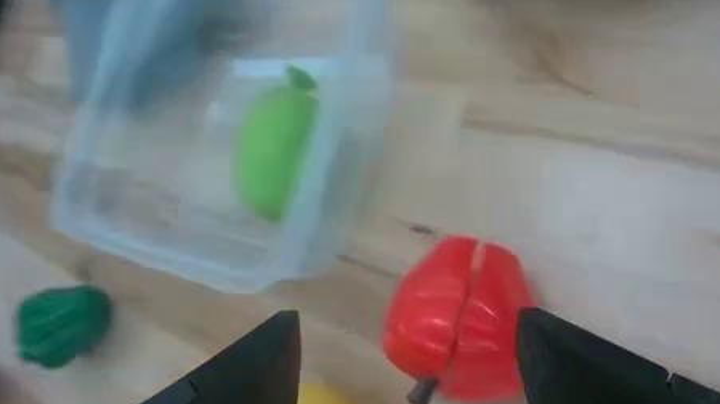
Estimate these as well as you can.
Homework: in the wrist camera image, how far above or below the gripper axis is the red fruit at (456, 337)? Down by 39 millimetres
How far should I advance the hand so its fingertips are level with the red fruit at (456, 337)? 60 millimetres
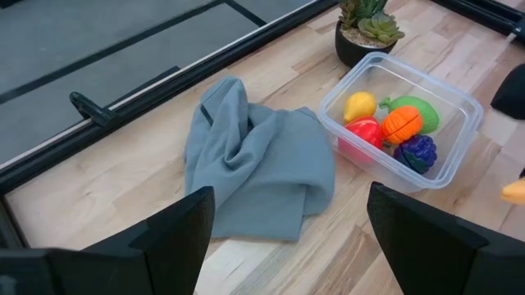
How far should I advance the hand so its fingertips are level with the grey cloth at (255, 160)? 166 millimetres
